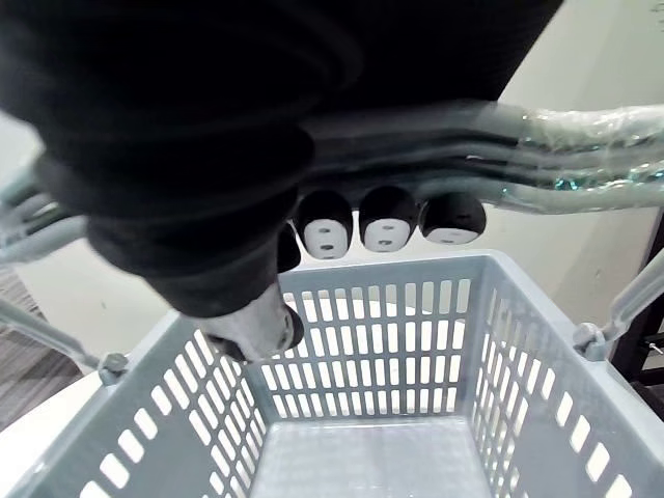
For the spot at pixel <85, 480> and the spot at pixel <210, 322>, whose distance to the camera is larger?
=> the spot at pixel <85, 480>
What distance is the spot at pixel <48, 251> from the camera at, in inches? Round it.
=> about 4 inches
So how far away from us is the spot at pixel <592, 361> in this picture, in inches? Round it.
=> about 5 inches
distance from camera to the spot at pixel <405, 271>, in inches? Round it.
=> about 11 inches
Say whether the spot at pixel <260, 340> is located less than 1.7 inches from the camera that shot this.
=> no
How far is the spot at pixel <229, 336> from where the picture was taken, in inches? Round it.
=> about 4 inches
